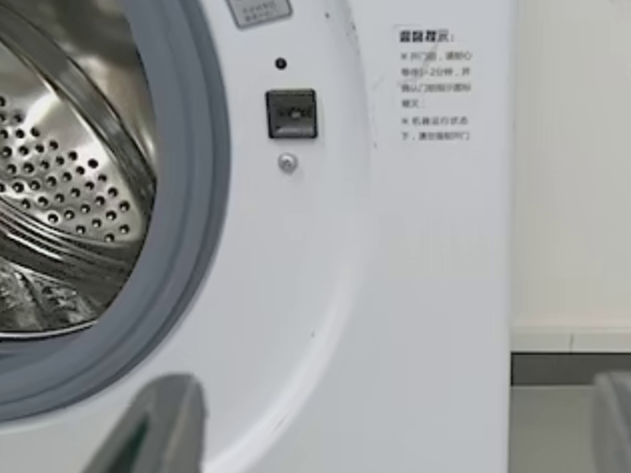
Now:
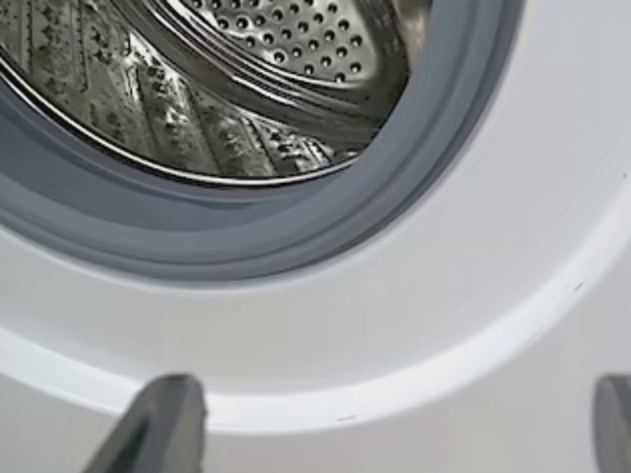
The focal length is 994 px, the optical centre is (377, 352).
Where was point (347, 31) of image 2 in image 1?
[116, 197]
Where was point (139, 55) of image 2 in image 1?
out of view
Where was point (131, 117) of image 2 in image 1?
out of view
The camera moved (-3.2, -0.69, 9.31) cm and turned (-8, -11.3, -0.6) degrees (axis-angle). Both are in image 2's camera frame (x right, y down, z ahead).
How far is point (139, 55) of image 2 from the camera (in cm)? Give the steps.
In image 1: out of view, so can't triangulate
Estimated depth ≈ 76.5 cm
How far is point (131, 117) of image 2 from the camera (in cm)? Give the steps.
In image 1: out of view, so can't triangulate
Estimated depth ≈ 64.9 cm
